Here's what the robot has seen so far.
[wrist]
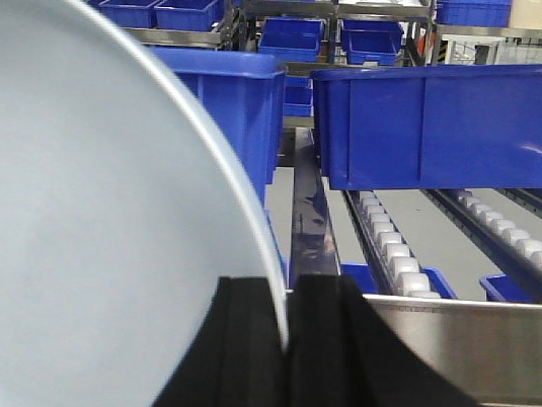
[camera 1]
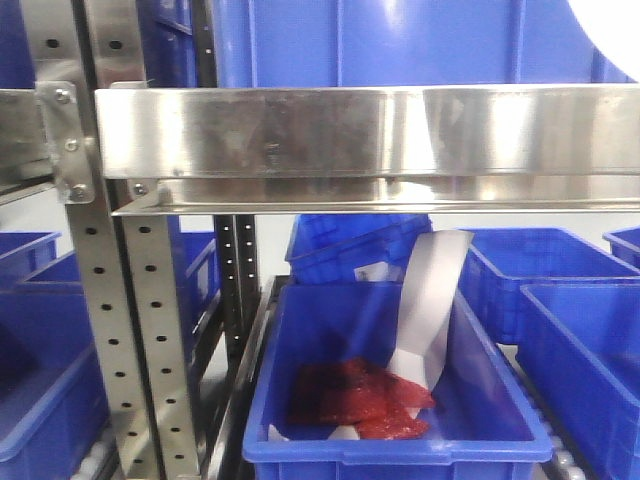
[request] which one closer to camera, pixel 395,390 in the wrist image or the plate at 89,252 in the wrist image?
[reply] pixel 395,390 in the wrist image
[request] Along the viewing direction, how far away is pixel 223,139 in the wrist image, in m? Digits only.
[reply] 0.112
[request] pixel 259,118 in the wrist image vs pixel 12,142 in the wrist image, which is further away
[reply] pixel 259,118 in the wrist image
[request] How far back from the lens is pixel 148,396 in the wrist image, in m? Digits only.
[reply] 0.144
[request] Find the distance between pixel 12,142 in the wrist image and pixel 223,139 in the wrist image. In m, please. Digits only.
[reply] 0.070
